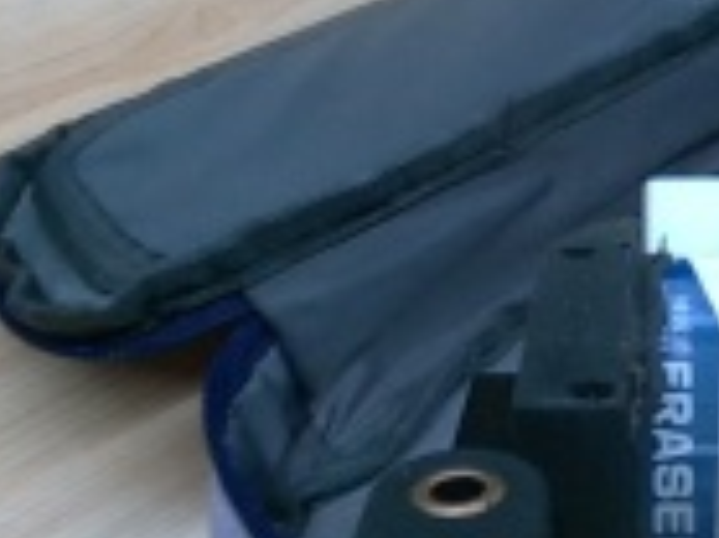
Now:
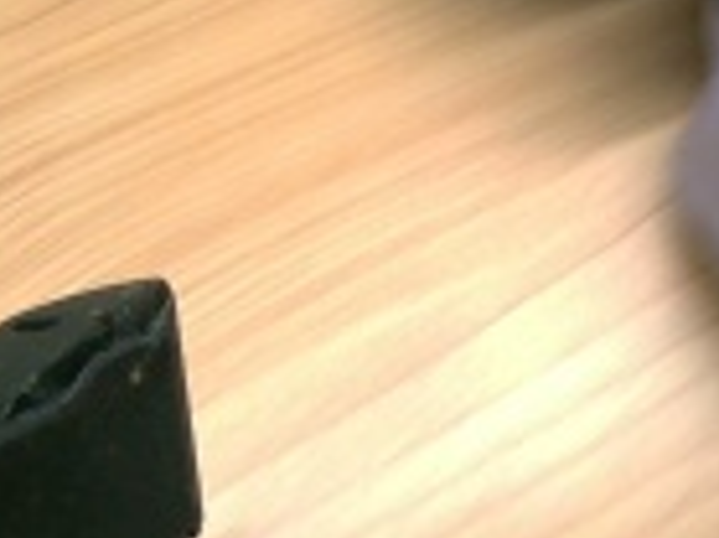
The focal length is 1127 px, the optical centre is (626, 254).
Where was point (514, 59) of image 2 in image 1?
[101, 467]
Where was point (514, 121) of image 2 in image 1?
[94, 530]
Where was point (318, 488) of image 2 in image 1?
out of view
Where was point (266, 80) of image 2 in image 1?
out of view
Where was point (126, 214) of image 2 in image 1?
out of view
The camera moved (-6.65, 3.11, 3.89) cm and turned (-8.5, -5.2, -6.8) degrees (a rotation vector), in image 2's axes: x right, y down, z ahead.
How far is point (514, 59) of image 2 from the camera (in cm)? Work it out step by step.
Same point in image 1: (101, 467)
Lens distortion: small
Corrected for the turn = (101, 467) rotated by (8.5, 5.2, 6.8) degrees = (216, 239)
Shift in x = 216 − 514 = -298 px
Pixels from centre = 216 − 626 = -410 px
Depth = (focal length × move right − pixels from centre × move ahead) ÷ shift = (1127 × (-6.65) − (-410) × 3.89) ÷ (-298) = (-7494.55 − (-1594.9)) ÷ (-298) = -5899.65 ÷ (-298) = 19.8 cm
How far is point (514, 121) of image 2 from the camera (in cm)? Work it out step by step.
Same point in image 1: (94, 530)
Lens distortion: small
Corrected for the turn = (94, 530) rotated by (8.5, 5.2, 6.8) degrees = (206, 296)
Shift in x = 206 − 514 = -308 px
Pixels from centre = 206 − 626 = -420 px
Depth = (focal length × move right − pixels from centre × move ahead) ÷ shift = (1127 × (-6.65) − (-420) × 3.89) ÷ (-308) = (-7494.55 − (-1633.8)) ÷ (-308) = -5860.75 ÷ (-308) = 19.0 cm
